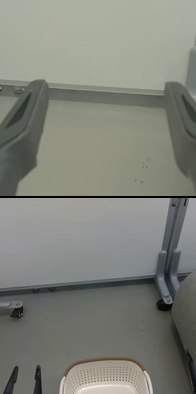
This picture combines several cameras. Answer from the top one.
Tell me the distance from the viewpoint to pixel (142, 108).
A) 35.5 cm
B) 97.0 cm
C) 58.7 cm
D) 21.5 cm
B
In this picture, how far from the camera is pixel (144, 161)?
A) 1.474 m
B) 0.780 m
B
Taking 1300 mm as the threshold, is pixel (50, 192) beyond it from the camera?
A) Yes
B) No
B
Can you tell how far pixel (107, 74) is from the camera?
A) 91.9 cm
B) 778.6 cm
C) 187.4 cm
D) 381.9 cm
A
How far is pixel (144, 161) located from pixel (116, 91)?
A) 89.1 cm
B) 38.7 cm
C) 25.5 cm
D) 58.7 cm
C
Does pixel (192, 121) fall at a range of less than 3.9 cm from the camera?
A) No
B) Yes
A
